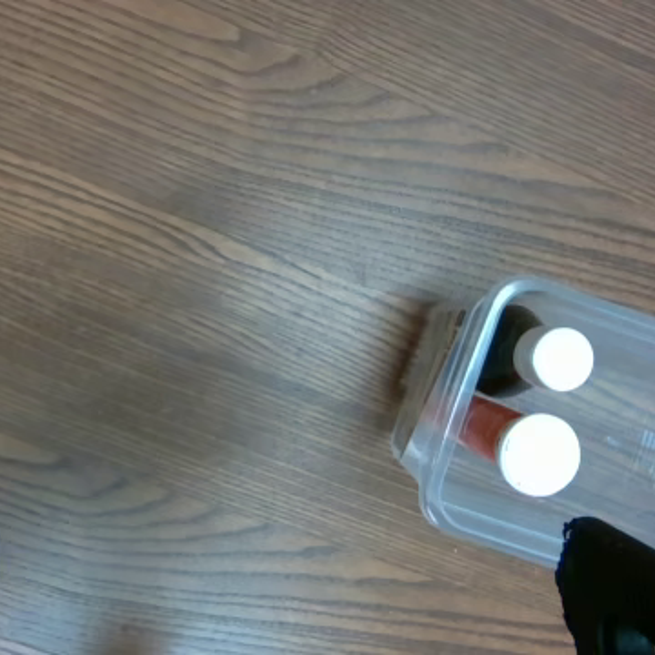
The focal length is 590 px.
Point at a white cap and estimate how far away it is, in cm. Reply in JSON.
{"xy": [537, 453], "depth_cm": 24.1}
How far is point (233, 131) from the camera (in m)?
0.363
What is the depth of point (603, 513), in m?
0.401
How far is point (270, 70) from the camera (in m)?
0.364
